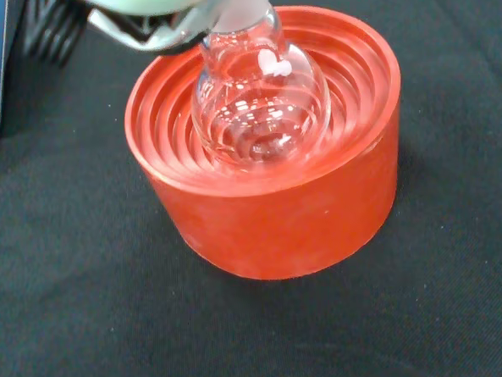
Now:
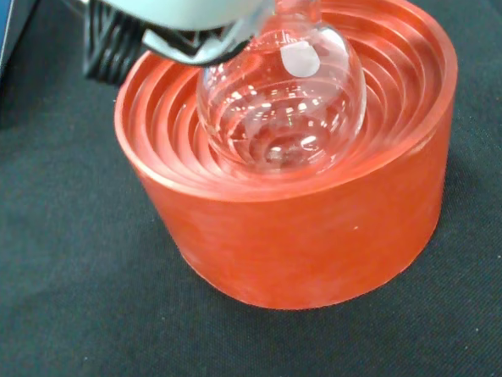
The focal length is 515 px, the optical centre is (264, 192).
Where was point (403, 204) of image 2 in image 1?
[363, 191]
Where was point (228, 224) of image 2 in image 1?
[226, 215]
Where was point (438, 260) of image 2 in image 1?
[394, 232]
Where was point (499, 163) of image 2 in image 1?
[443, 150]
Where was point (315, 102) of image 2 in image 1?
[289, 108]
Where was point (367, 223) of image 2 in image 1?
[335, 207]
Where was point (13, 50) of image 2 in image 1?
[8, 59]
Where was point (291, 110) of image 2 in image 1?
[270, 115]
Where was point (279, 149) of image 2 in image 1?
[261, 148]
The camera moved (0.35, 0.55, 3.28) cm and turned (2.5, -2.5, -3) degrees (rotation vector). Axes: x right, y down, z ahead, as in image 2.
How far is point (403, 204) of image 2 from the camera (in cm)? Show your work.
Match in image 1: (363, 191)
Lens distortion: small
With the camera's turn undone = (363, 191) rotated by (-2.5, 2.5, 3) degrees = (386, 219)
Shift in x = 386 - 403 = -17 px
Pixels from centre = 386 - 264 = 122 px
Depth = (focal length · move right - pixels from centre · move ahead) / shift = (515 · 0.35 - 122 · 3.28) / (-17) = (180.25 - 400.16) / (-17) = -219.91 / (-17) = 12.9 cm
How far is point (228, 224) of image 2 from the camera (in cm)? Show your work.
Match in image 1: (226, 215)
Lens distortion: small
With the camera's turn undone = (226, 215) rotated by (-2.5, 2.5, 3) degrees = (247, 236)
Shift in x = 247 - 228 = 19 px
Pixels from centre = 247 - 264 = -17 px
Depth = (focal length · move right - pixels from centre · move ahead) / shift = (515 · 0.35 - (-17) · 3.28) / 19 = (180.25 - (-55.76)) / 19 = 236.01 / 19 = 12.4 cm
